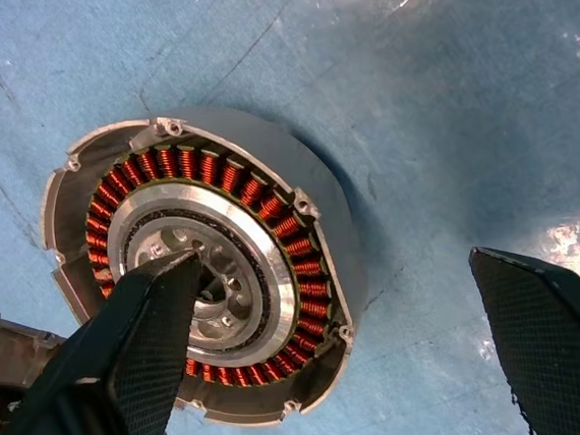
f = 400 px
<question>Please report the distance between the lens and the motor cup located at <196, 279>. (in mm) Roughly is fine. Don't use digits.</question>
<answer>One hundred millimetres</answer>
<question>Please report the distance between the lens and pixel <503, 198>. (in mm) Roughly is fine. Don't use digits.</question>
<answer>One hundred millimetres</answer>
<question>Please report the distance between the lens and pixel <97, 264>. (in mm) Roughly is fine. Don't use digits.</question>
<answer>One hundred twenty-seven millimetres</answer>
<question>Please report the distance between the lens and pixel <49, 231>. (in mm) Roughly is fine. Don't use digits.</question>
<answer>One hundred twenty millimetres</answer>
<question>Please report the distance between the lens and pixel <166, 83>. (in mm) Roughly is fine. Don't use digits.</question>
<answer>One hundred twenty-eight millimetres</answer>
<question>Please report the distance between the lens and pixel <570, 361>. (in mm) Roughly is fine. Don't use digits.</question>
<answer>Sixty-four millimetres</answer>
